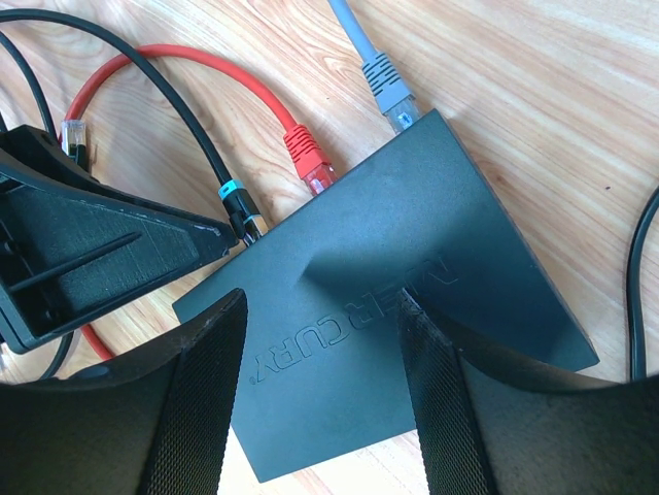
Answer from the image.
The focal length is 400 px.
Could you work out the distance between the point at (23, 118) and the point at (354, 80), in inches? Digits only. 10.3
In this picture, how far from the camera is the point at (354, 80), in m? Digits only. 0.174
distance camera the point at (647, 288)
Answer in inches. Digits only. 5.3
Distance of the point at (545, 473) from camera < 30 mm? nope
